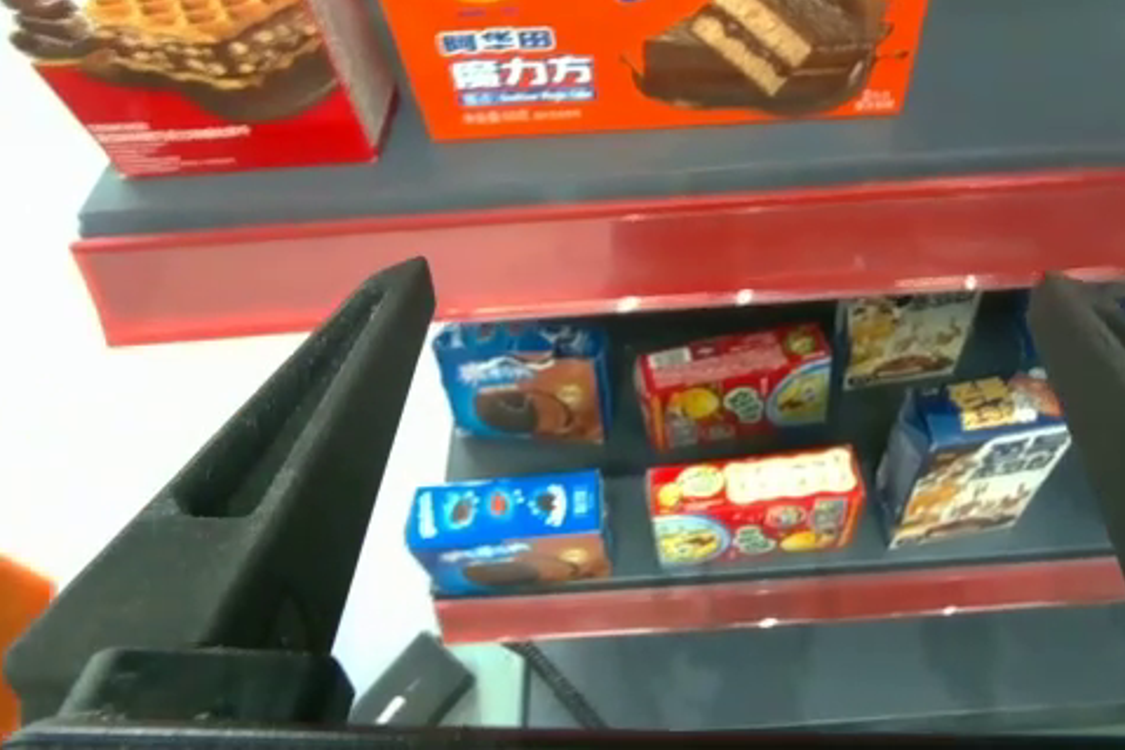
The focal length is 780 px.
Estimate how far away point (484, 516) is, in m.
0.548
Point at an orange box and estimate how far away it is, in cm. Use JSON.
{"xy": [593, 17], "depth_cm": 24.5}
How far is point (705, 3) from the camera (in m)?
0.241
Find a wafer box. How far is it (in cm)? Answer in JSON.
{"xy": [186, 22], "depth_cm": 23.2}
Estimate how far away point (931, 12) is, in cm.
32.4
